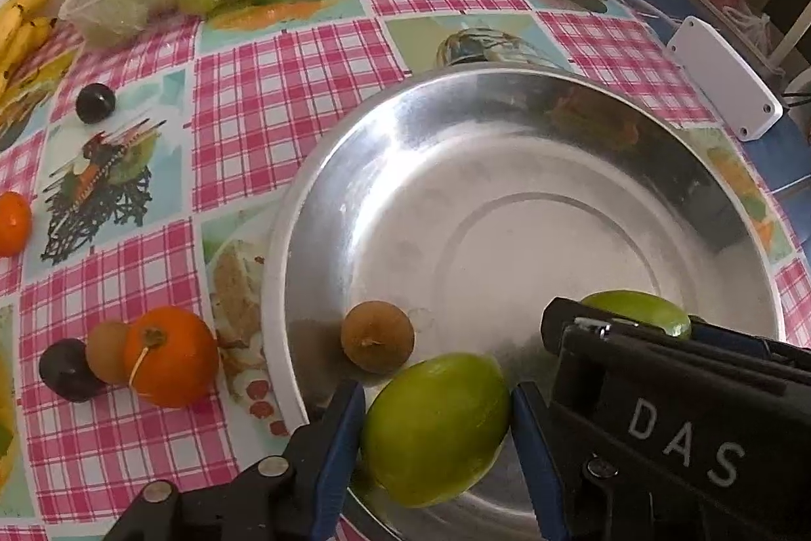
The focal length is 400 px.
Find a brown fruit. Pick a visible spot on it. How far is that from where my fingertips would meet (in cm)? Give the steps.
Where the fingertips would meet: at (432, 387), depth ≈ 13.1 cm
Brown fruit: at (376, 329), depth ≈ 13.3 cm
Forward = object depth − fingertip depth = 13.3 − 13.1 = 0.2 cm
Right of the fingertips ≈ -1.8 cm
Down from the fingertips ≈ -1.9 cm
Total distance = √(forward² + right² + down²) = √(0.2² + (-1.8)² + (-1.9)²) = 2.6 cm
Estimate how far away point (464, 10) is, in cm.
24.3
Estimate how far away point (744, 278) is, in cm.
16.6
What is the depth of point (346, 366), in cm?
13.8
